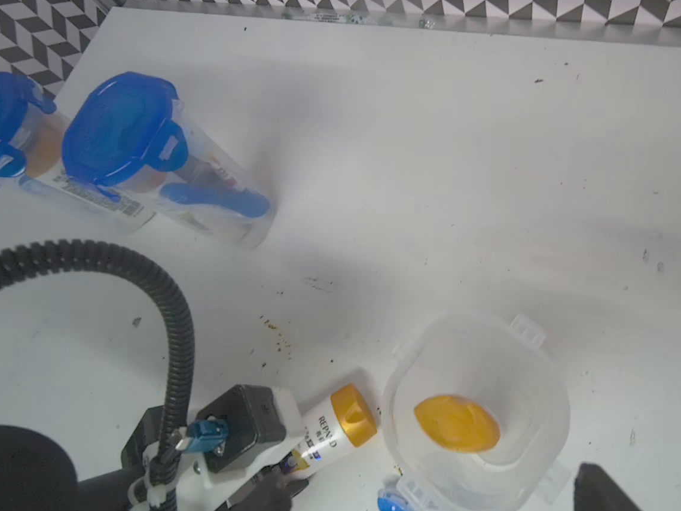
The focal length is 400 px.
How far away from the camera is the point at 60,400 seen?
44.5 cm

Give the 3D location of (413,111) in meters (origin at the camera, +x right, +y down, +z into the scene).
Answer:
(0.079, -0.137, 0.407)

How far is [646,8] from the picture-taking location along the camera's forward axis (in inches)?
12.53

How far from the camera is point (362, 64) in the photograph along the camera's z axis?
1.504ft

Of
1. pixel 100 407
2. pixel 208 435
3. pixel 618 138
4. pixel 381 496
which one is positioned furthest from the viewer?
pixel 100 407

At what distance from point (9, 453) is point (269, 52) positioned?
462 mm

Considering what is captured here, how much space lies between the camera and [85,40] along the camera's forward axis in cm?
69.0

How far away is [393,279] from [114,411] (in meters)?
0.290

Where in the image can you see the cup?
[397, 403]

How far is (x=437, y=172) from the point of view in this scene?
37.0 cm

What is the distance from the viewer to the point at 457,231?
341 millimetres

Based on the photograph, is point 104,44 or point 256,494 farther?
point 104,44

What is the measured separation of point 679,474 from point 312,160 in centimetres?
39.2

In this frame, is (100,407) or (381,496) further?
(100,407)

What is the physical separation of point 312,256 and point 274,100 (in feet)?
0.665

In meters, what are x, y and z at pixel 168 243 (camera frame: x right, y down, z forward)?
(-0.177, -0.011, 0.466)

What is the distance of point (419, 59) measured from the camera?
16.97 inches

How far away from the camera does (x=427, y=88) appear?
412 mm
